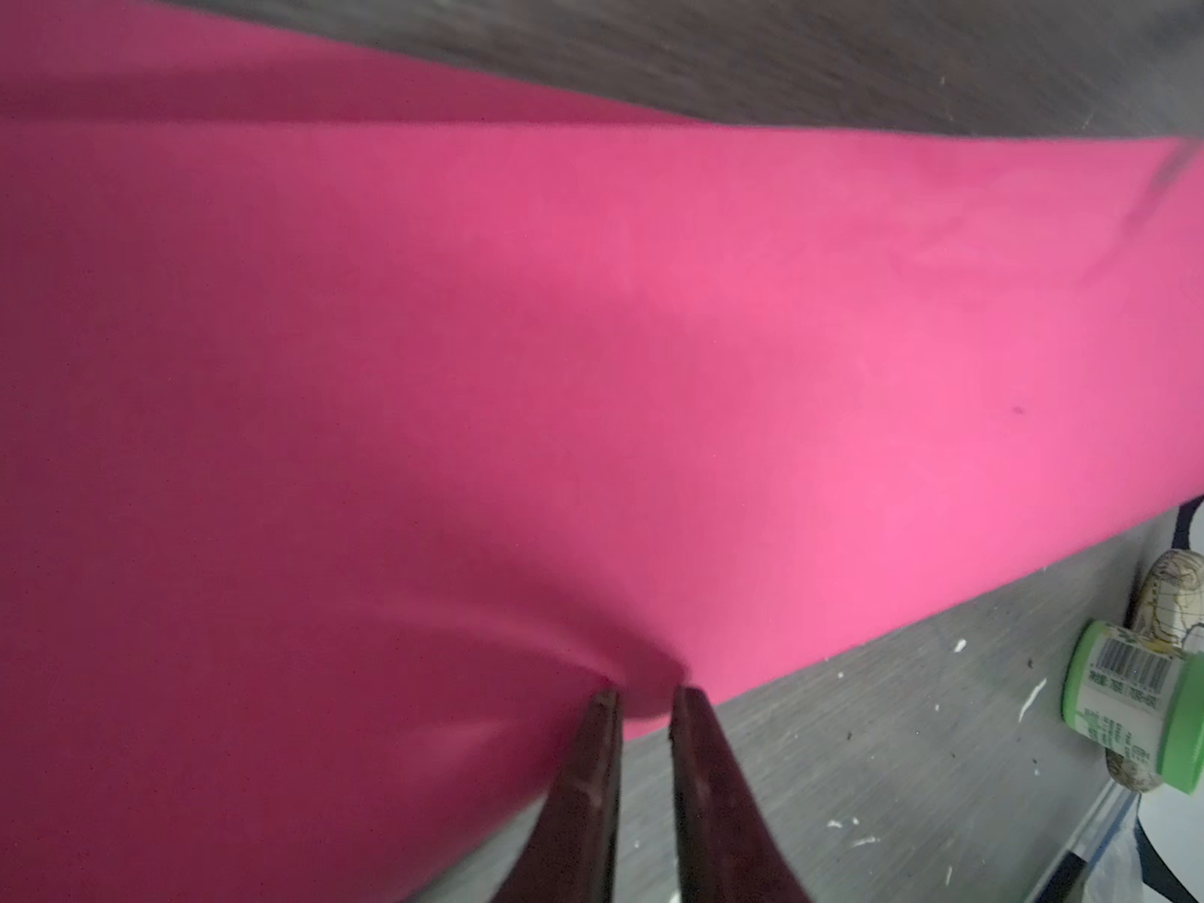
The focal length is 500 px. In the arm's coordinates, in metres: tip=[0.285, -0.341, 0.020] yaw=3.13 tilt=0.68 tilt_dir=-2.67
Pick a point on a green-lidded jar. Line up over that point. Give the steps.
Green-lidded jar: at (1144, 694)
Where the gripper would land: (629, 712)
Error right in the image ≈ 0.306 m
Error up in the image ≈ -0.107 m, after correcting for the viewing angle (in raw pixels, the point is above the landing spot)
Image right, in the arm's axes = (cos(yaw), sin(yaw)) = (cos(3.13), sin(3.13)) = (-1.000, 0.012)
Image up, in the arm's axes = (-sin(yaw), cos(yaw)) = (-0.012, -1.000)
Move = error right × image right + error up × image up = 0.306 × (-1.000, 0.012) + (-0.107) × (-0.012, -1.000) = (-0.305, 0.111) m
New position = tip + move = (0.285, -0.341) + (-0.305, 0.111) = (-0.020, -0.230) m
Distance to move = √((-0.305)² + 0.111²) = 0.325 m
Already lined up (within 0.02 m)? 0.325 ≥ 0.02, so no
